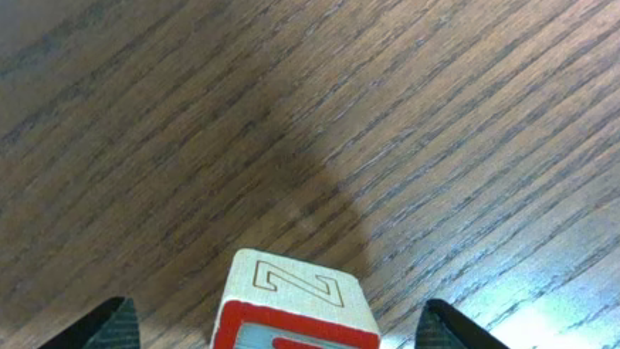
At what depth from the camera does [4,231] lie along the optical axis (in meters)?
0.107

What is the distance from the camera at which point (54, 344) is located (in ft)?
0.225

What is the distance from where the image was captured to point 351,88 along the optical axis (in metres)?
0.109

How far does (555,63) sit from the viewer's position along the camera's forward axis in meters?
0.112

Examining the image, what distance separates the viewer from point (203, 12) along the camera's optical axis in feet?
0.342

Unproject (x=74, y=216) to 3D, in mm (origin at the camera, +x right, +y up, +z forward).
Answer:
(-57, -10, 108)

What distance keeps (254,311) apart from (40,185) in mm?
65

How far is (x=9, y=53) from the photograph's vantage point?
0.335 ft

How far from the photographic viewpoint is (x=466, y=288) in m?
0.117

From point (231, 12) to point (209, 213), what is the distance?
0.048m

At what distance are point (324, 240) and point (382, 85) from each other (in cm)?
3.9

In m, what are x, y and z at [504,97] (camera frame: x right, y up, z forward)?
(0.046, 0.018, 0.112)

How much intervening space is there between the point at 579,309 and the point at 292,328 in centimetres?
7.9

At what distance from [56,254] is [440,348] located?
90mm

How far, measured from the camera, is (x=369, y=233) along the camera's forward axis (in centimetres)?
11.4

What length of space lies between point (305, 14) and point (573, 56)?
0.064 meters

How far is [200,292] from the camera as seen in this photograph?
113 mm

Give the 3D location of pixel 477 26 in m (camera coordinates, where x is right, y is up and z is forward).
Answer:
(0.039, 0.035, 0.109)
